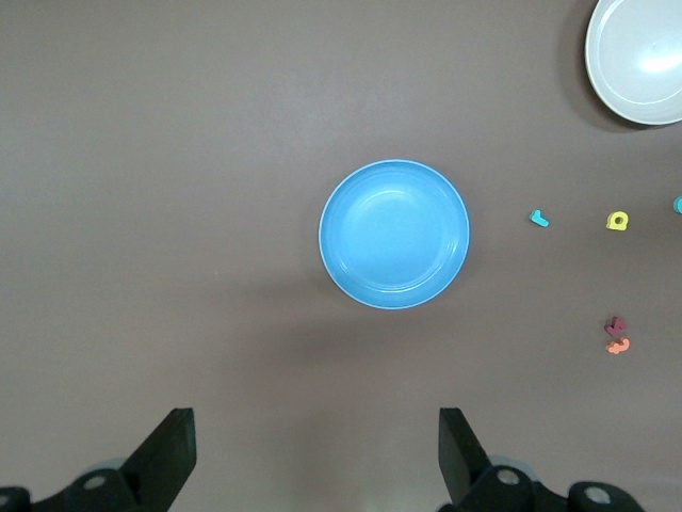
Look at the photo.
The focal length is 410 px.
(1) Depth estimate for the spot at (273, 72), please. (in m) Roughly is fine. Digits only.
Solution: 0.52
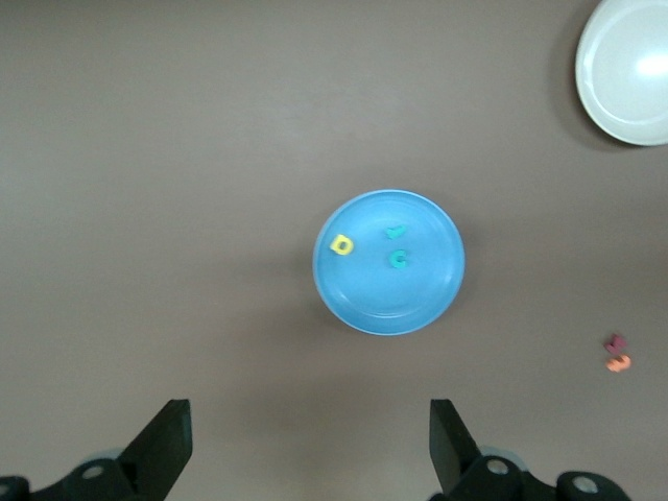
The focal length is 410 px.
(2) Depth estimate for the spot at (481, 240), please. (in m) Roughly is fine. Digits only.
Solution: 0.55
